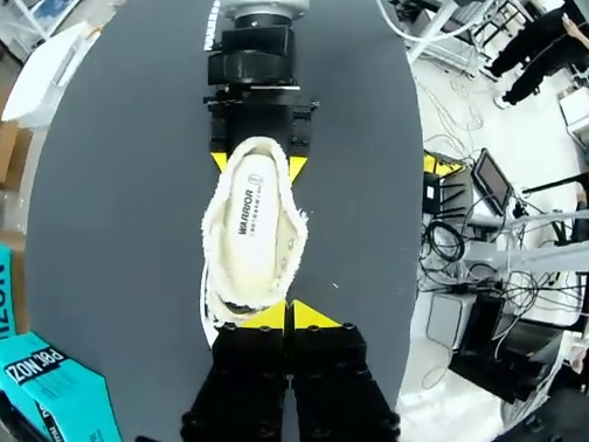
| estimated depth of the pale insole at (257, 208) (cm) | 27.4 |
| point (351, 243) depth value (cm) | 30.6 |
| depth separation point (113, 259) to point (455, 76) (cm) | 102.2 |
| point (396, 259) / the pale insole at (257, 208) distance (cm) | 19.3 |
